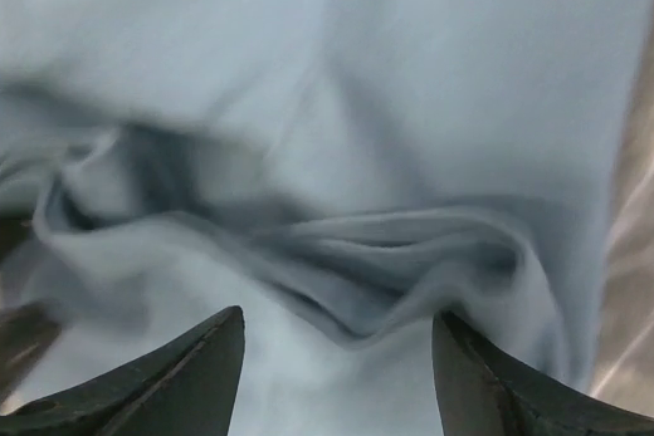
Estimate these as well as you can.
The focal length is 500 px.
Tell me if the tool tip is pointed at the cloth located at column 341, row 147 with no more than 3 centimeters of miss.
No.

